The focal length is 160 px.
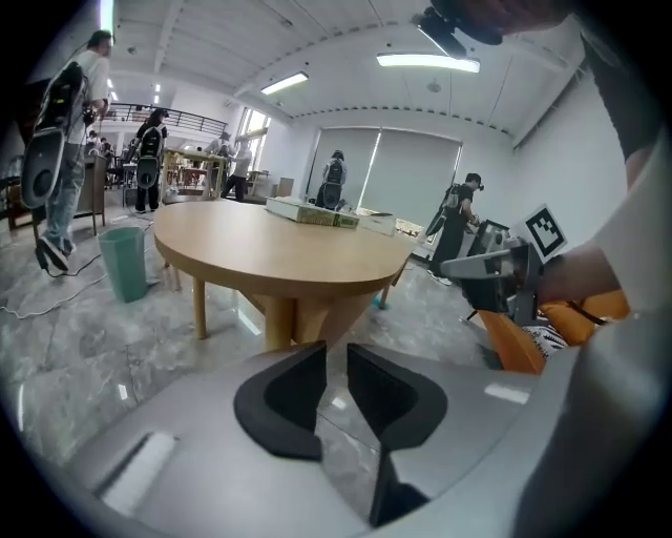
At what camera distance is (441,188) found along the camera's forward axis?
2.543 metres

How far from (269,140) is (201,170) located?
2755 mm

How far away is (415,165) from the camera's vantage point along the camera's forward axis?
2704 mm

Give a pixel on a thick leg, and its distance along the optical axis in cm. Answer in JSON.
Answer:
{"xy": [278, 321], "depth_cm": 17.8}

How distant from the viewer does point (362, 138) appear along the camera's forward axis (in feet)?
10.263

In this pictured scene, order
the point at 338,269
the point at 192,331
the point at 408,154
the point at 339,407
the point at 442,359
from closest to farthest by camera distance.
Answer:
the point at 338,269 < the point at 339,407 < the point at 192,331 < the point at 442,359 < the point at 408,154

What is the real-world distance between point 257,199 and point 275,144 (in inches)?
75.44

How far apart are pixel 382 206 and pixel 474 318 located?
2.760 metres

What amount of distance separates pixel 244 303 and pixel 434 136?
160.80 inches

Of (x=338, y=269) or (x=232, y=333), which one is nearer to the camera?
(x=338, y=269)

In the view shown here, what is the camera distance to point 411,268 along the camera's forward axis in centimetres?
224.2

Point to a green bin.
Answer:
(124, 263)

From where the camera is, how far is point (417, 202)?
2.851m

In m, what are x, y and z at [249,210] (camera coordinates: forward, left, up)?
(0.344, 0.207, 0.134)

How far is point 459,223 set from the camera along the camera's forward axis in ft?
5.855

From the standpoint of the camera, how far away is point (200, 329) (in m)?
0.425

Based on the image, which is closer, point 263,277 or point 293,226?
point 263,277

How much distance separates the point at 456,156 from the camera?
7.341ft

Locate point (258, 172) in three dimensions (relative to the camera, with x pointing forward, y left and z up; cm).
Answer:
(415.2, 232.3, 284.6)
